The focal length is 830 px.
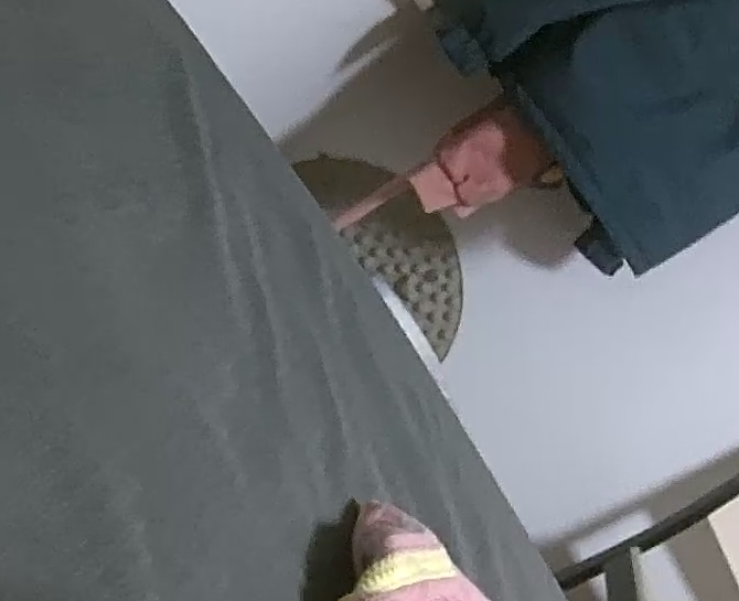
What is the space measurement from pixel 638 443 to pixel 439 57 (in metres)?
0.862

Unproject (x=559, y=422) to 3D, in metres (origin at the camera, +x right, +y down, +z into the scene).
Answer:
(0.397, 0.242, 1.674)

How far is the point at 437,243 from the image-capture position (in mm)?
1651

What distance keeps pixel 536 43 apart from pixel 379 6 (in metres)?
0.237

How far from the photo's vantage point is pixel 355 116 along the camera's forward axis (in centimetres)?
158.1

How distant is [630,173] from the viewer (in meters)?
1.224

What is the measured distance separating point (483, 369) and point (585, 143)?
618 mm

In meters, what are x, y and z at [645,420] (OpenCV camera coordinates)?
(0.576, 0.226, 1.637)

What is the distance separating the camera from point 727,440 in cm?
160.6

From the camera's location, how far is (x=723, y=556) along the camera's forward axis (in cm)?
156.1

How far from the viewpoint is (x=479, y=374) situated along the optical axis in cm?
169.2

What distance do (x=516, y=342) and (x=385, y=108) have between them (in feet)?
1.746

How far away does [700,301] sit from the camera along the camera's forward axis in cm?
158.2

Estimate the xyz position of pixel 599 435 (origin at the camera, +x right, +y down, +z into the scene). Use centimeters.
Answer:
(48.1, 26.2, 165.8)

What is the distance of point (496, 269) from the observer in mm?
1654

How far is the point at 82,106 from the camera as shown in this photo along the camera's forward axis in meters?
0.289
